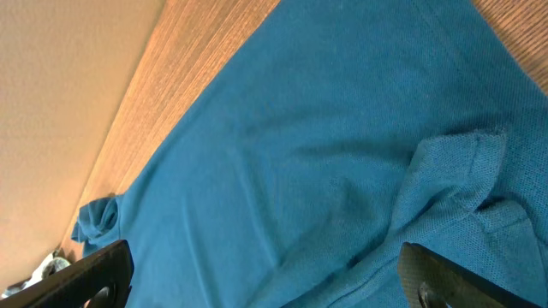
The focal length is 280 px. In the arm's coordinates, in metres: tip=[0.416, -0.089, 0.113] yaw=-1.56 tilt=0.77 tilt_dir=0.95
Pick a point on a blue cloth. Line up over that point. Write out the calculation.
Blue cloth: at (356, 145)
Going straight down, the gripper lands at: (379, 204)
Offset right in the picture ≈ -0.018 m
Offset up in the picture ≈ 0.040 m
Picture right, in the arm's axes = (cos(yaw), sin(yaw)) = (cos(-1.56), sin(-1.56)) = (0.011, -1.000)
Picture up, in the arm's axes = (-sin(yaw), cos(yaw)) = (1.000, 0.011)
Move = offset right × picture right + offset up × picture up = -0.018 × (0.011, -1.000) + 0.040 × (1.000, 0.011) = (0.040, 0.018) m
Goal = tip + move = (0.416, -0.089) + (0.040, 0.018) = (0.456, -0.071) m
Distance to move = √(0.040² + 0.018²) = 0.044 m
Lined up already (within 0.02 m)? 0.044 ≥ 0.02, so no
